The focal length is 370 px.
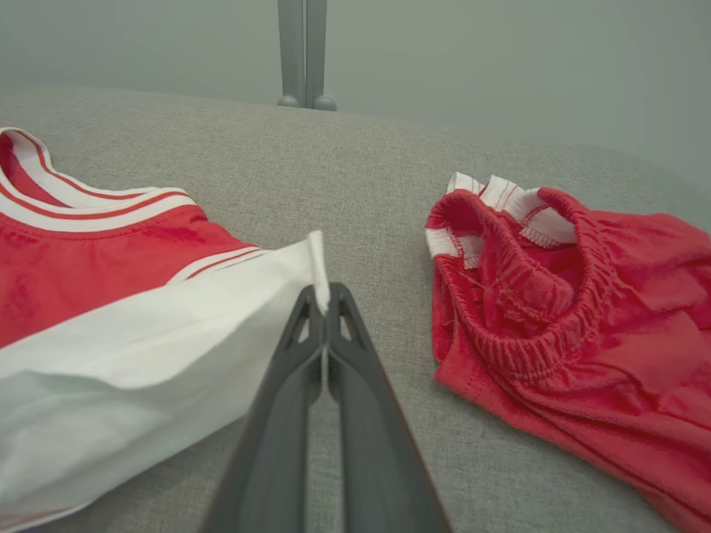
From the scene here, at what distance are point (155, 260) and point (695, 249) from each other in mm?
251

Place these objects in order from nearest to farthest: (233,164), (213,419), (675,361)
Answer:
(213,419) < (675,361) < (233,164)

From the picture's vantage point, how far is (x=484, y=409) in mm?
159

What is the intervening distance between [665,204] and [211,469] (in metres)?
0.338

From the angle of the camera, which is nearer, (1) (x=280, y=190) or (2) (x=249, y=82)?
(1) (x=280, y=190)

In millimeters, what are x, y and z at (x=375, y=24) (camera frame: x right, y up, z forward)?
(27, 328, 495)

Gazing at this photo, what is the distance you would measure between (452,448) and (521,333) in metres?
0.052

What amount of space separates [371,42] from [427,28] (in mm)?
76

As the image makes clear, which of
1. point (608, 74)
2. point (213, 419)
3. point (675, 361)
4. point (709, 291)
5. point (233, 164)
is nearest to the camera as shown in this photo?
point (213, 419)

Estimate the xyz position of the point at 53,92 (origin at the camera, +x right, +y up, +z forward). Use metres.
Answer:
(-0.275, 0.160, 0.296)

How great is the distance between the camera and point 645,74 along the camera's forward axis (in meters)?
0.522

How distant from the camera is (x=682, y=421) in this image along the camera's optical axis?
138mm

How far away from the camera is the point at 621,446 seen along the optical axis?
0.451 feet

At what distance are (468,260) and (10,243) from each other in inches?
9.01

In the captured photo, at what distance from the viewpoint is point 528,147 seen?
0.310 metres

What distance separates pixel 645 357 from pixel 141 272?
20.5cm

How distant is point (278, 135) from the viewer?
0.917ft

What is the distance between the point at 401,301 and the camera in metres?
0.186

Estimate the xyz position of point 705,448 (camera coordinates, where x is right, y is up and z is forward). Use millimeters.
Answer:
(119, -62, 132)

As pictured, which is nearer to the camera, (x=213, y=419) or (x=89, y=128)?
(x=213, y=419)

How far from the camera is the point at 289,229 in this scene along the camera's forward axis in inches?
8.14

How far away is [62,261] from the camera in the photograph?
15.9 cm

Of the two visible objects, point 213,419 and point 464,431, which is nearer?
point 213,419
